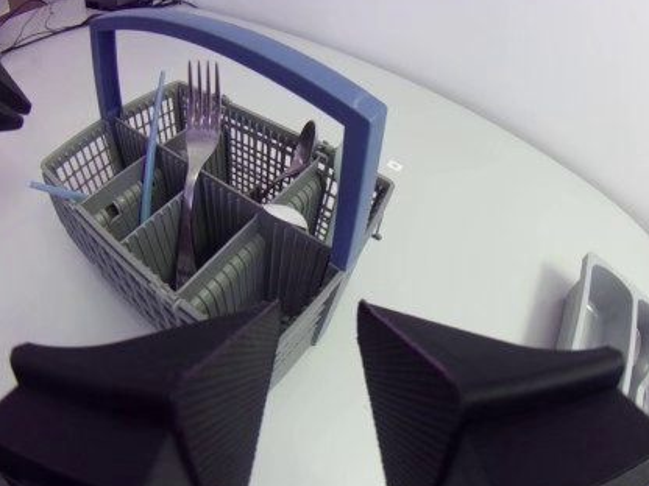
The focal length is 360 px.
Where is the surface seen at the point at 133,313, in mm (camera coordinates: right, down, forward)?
(-161, 63, 266)

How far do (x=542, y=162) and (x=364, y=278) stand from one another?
1.389 feet

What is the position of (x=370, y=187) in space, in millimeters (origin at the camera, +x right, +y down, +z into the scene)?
(20, -24, 151)

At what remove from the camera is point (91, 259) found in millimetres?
251

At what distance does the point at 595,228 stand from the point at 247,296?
0.522 m

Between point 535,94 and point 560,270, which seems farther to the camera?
point 535,94

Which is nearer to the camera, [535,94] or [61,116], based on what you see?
[61,116]

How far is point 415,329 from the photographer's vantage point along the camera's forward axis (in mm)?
77

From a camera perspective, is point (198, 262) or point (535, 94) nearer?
point (198, 262)

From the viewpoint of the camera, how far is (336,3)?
0.585 metres

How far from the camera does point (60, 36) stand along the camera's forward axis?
1.957ft

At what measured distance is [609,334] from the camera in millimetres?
299

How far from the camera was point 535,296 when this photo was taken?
0.344 meters

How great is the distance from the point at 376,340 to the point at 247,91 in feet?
1.631

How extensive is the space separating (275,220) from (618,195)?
66.9 centimetres

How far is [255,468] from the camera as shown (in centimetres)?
21.4

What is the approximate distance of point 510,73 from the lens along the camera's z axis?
504mm

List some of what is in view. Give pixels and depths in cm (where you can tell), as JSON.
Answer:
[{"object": "organizer", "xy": [626, 337]}, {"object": "basket", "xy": [212, 221], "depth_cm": 23.8}]
